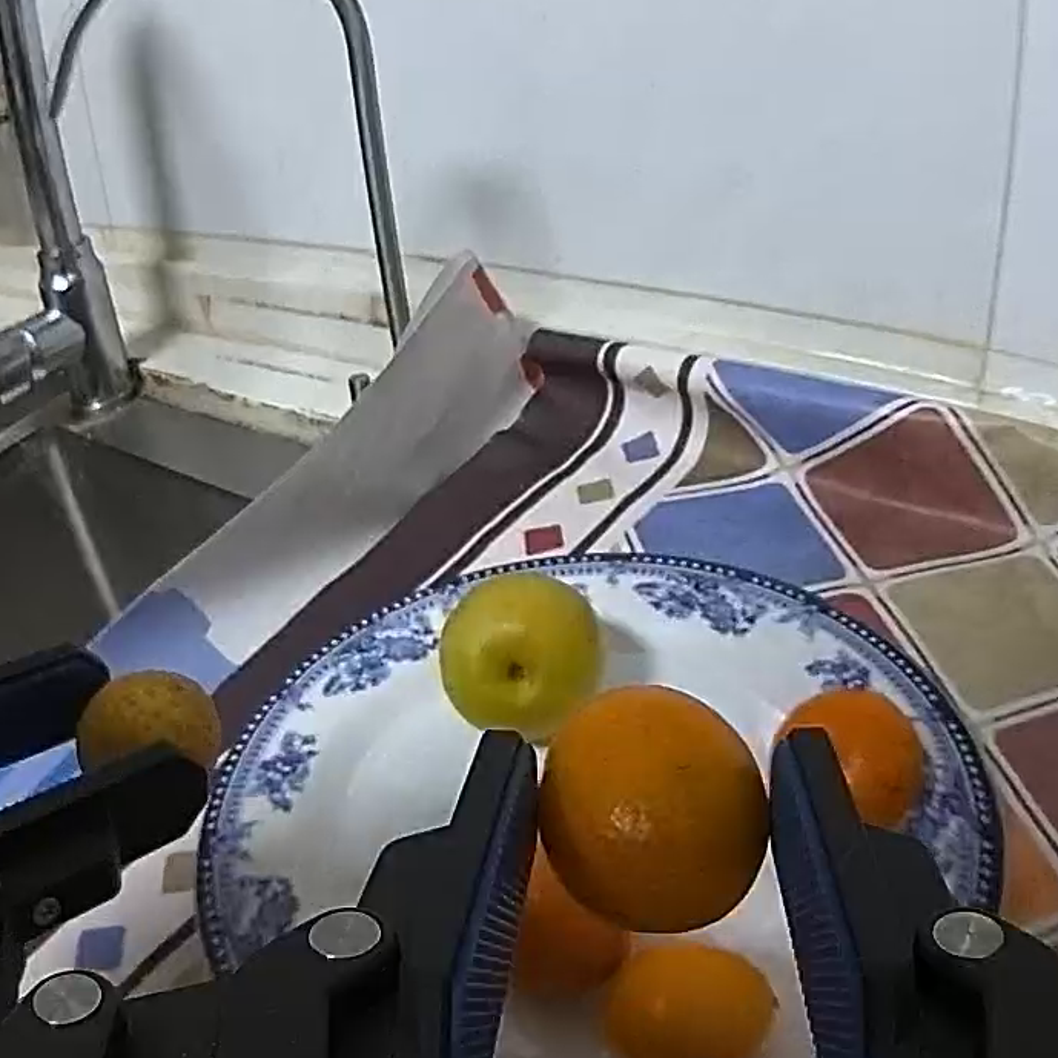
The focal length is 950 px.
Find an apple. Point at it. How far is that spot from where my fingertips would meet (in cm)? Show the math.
Where the fingertips would meet: pixel (659, 761), depth: about 12.9 cm
Apple: pixel (524, 647), depth: about 25.7 cm
Ahead = object depth - fingertip depth = 25.7 - 12.9 = 12.8 cm
Right of the fingertips: about -3.6 cm
Down from the fingertips: about 0.4 cm
Total distance = sqrt(ahead^2 + right^2 + down^2) = sqrt(12.8^2 + (-3.6)^2 + 0.4^2) = 13.3 cm
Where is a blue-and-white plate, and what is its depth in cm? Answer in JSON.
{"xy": [352, 757], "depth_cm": 26.6}
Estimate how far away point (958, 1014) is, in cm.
6.7
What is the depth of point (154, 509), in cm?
42.8
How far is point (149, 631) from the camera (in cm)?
31.3
